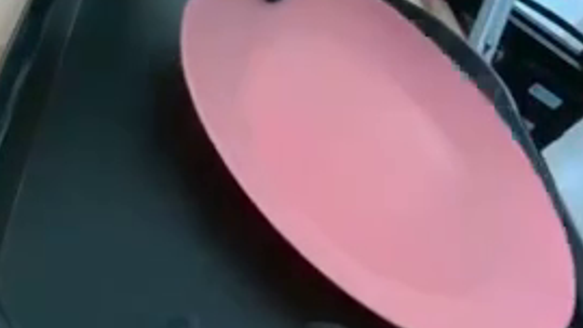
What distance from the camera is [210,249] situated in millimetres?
228

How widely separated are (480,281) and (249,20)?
15.5 cm

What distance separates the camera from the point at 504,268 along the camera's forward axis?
32.4 centimetres

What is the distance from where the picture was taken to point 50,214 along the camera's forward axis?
0.193 meters

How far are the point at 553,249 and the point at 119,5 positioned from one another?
0.751 ft

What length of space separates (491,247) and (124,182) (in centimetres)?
18.6

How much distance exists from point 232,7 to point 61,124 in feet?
0.420

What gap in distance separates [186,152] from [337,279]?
0.230ft

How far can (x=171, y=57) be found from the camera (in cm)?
28.7

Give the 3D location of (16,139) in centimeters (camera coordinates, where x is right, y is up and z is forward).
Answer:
(-8.0, 0.8, 19.6)

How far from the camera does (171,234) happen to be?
22.0 cm

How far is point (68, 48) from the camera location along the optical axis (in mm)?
247

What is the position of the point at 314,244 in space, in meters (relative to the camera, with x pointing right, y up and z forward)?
(0.007, -0.028, 0.247)

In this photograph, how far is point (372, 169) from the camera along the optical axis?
33.0cm

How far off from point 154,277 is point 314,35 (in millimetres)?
200

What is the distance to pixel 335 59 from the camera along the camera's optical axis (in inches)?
14.68

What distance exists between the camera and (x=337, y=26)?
38.7cm

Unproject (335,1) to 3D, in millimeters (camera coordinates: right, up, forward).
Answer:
(22, 87, 393)
